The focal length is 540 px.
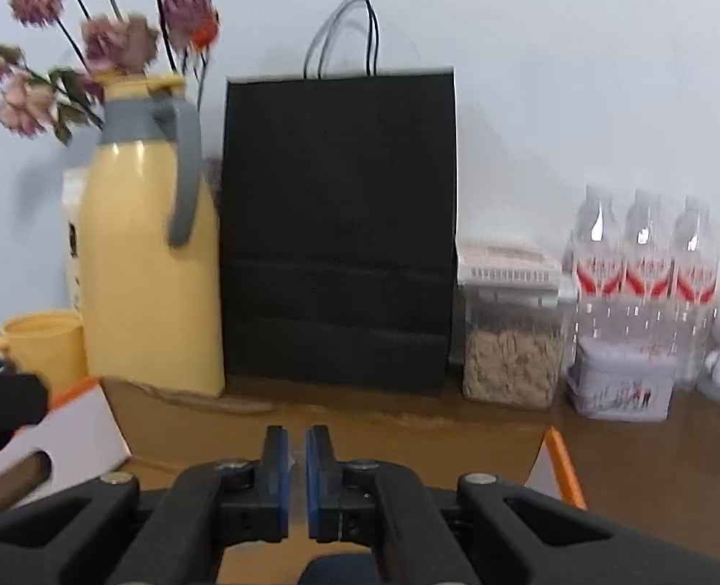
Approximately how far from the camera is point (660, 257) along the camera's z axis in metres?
0.543

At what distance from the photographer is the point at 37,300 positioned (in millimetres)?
788

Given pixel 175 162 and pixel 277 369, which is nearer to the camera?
pixel 175 162

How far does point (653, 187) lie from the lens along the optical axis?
0.565m

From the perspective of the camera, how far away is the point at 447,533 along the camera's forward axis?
2.82 inches

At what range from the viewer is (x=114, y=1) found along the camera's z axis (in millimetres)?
649

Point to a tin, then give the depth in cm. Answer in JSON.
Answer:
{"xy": [621, 383], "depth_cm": 48.5}

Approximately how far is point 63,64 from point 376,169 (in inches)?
21.69

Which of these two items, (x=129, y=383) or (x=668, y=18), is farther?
(x=668, y=18)

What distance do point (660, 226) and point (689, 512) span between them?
34.7cm

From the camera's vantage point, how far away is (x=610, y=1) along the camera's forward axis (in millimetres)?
530

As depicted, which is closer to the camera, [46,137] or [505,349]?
[505,349]

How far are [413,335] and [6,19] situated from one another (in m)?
0.852

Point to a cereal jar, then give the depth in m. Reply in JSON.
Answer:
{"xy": [512, 354], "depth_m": 0.512}

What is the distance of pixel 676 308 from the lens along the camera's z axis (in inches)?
21.08

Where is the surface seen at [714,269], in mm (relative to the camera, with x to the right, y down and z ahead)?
(407, -30, 520)

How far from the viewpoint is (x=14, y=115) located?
18.29 inches

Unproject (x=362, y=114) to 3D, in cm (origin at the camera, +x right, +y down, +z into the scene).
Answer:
(0.5, -17.8, 52.0)

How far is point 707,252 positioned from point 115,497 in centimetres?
63.8
